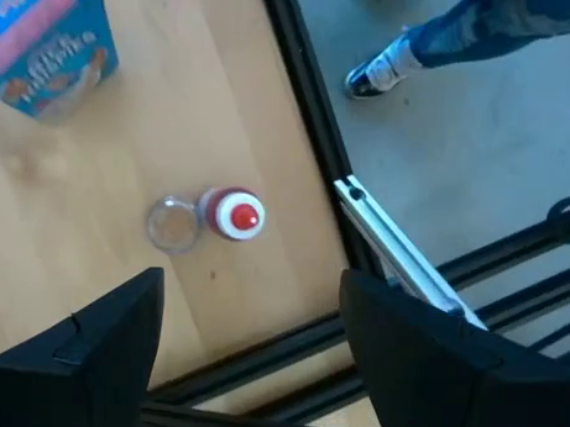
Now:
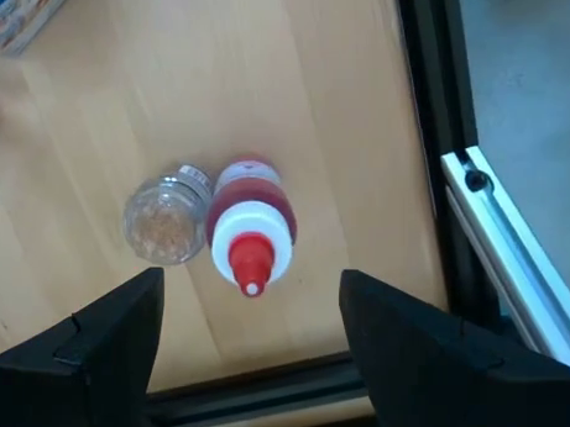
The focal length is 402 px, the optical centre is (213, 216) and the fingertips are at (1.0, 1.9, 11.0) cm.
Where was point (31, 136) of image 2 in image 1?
[59, 182]
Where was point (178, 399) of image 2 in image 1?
[171, 387]
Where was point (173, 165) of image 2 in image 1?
[166, 196]
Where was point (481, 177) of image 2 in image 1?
[359, 192]
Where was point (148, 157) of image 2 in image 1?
[148, 192]
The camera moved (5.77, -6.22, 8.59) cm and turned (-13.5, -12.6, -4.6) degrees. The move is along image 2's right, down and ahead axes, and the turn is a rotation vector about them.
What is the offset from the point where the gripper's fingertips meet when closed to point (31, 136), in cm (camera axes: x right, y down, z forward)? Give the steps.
Same point in image 1: (59, 182)
Lens distortion: small
Corrected for the turn = (59, 182) rotated by (13.5, 12.6, 4.6) degrees = (156, 78)
Disparity in x = 156 − 31 = 125 px
Pixels from centre = 156 − 213 = -57 px
Depth = (focal length × move right − pixels from centre × move ahead) ÷ disparity = (402 × 5.77 − (-57) × 8.59) ÷ 125 = (2319.54 − (-489.63)) ÷ 125 = 2809.17 ÷ 125 = 22.5 cm
Right of the camera = (x − centre x) × depth ÷ focal length = (31 − 213) × 22.5 ÷ 402 = -10.2 cm
Down from the camera = (y − centre y) × depth ÷ focal length = (136 − 216) × 22.5 ÷ 402 = -4.5 cm
From the fingertips = (right, down, depth) − fingertips = (-10.2, -4.5, 22.5) − (1.0, 1.9, 11.0) = (-11.2, -6.4, 11.5) cm
Would closing now pinch that exact spot? no
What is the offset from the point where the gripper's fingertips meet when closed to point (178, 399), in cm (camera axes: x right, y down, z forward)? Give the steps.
Same point in image 1: (171, 387)
Lens distortion: small
Corrected for the turn = (171, 387) rotated by (13.5, 12.6, 4.6) degrees = (251, 283)
Disparity in y = 283 − 399 = -116 px
Pixels from centre = 283 − 216 = 67 px
Depth = (focal length × move down − pixels from centre × move ahead) ÷ disparity = (402 × (-6.22) − 67 × 8.59) ÷ (-116) = (-2500.44 − 575.53) ÷ (-116) = -3075.97 ÷ (-116) = 26.5 cm
Right of the camera = (x − centre x) × depth ÷ focal length = (178 − 213) × 26.5 ÷ 402 = -2.3 cm
Down from the camera = (y − centre y) × depth ÷ focal length = (399 − 216) × 26.5 ÷ 402 = 12.1 cm
From the fingertips = (right, down, depth) − fingertips = (-2.3, 12.1, 26.5) − (1.0, 1.9, 11.0) = (-3.3, 10.2, 15.5) cm
Would closing now pinch that exact spot? no
